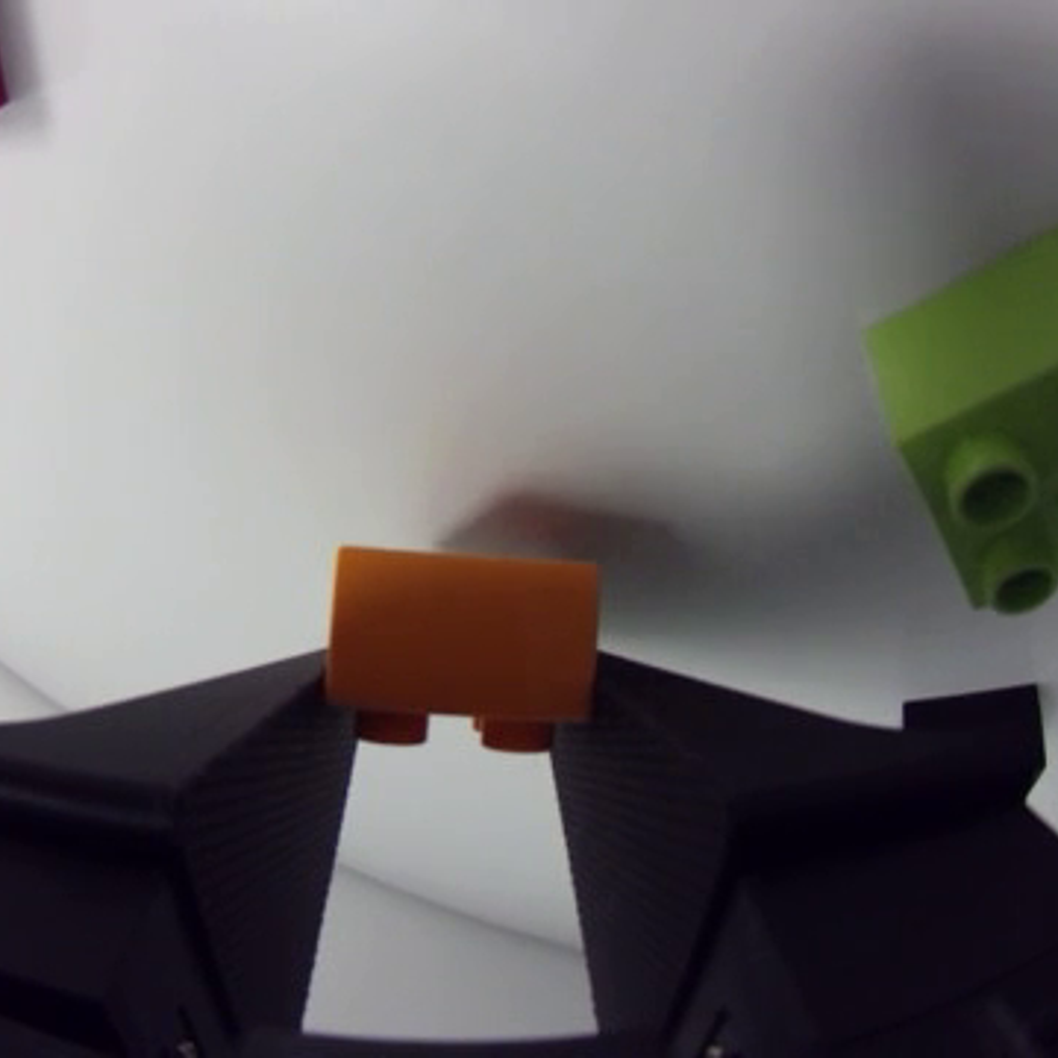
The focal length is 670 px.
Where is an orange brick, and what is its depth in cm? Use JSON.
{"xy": [462, 630], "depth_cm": 7.7}
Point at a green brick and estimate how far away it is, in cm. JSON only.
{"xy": [985, 351], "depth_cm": 4.6}
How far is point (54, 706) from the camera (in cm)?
45.6
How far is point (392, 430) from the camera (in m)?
0.10
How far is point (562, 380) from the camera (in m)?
0.08
